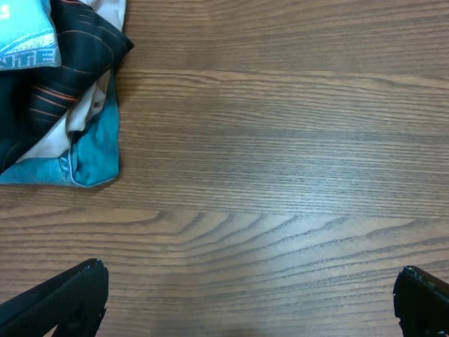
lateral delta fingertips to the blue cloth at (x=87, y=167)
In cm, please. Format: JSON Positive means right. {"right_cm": -15.7}
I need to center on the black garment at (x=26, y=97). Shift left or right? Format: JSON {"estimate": "left"}
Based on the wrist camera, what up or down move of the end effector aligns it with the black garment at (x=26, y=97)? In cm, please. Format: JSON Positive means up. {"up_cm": 2.0}
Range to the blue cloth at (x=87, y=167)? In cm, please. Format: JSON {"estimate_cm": 28.6}
